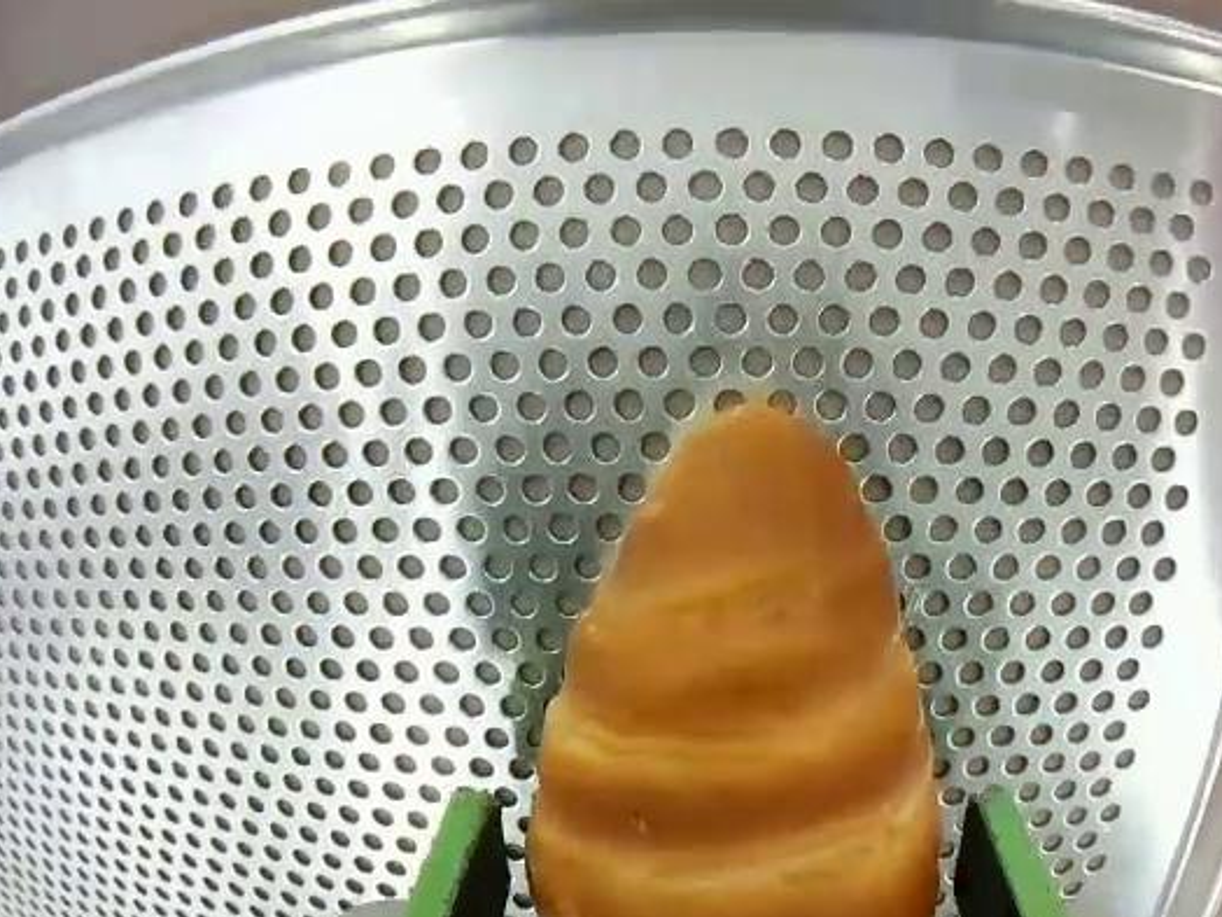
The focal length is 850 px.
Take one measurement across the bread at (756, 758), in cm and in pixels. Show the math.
Actual size ~ 5.9 cm
Edge pixels: (542, 758), (929, 758)
Apparent size = 929 - 542 = 387 px
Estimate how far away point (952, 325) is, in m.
0.130
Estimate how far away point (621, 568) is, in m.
0.123
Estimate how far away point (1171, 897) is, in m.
0.171
